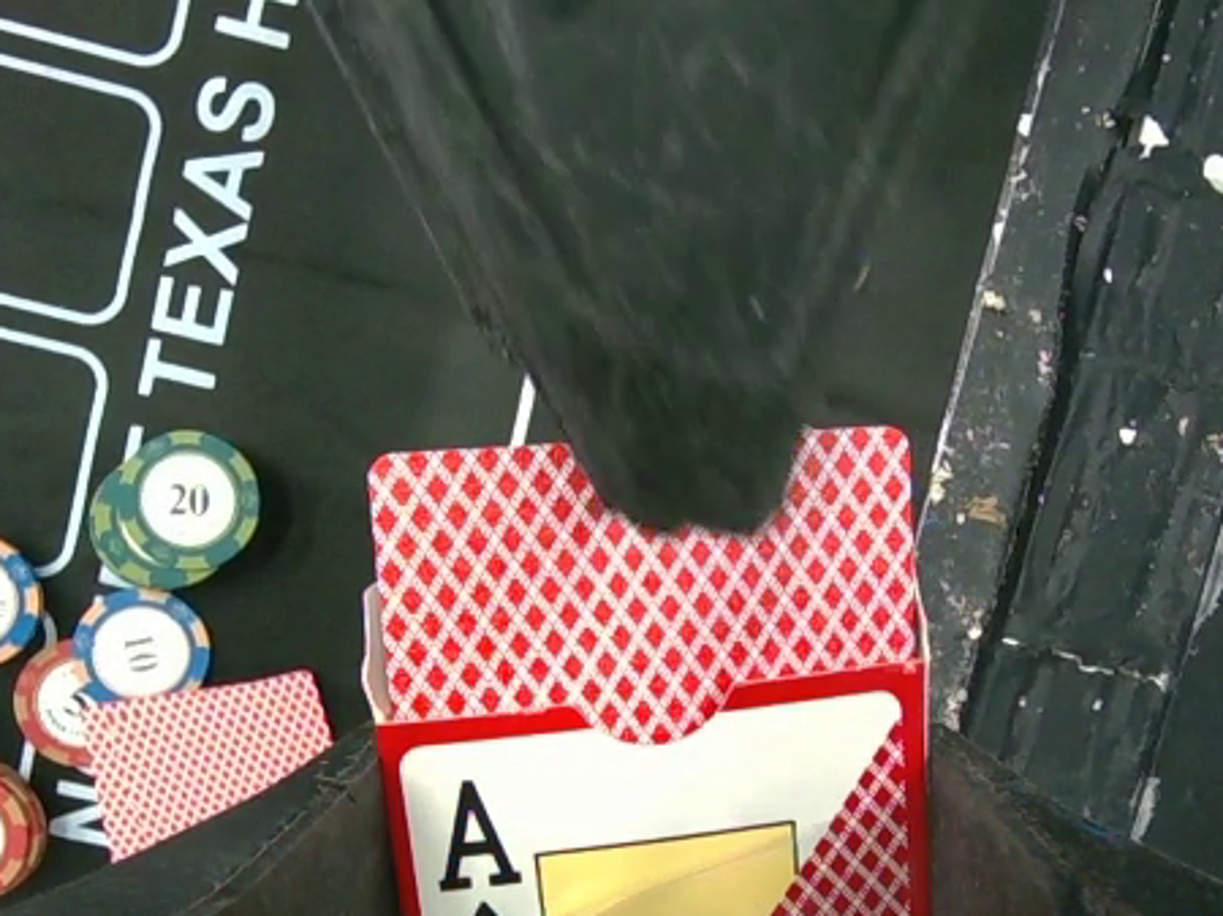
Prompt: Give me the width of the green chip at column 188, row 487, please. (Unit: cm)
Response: Approx. 4.0 cm.

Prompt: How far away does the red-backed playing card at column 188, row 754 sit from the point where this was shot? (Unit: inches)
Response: Approx. 12.9 in.

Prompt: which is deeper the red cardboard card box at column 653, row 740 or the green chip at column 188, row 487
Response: The green chip.

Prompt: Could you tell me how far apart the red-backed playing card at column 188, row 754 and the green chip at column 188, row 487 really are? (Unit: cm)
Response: Approx. 8.3 cm.

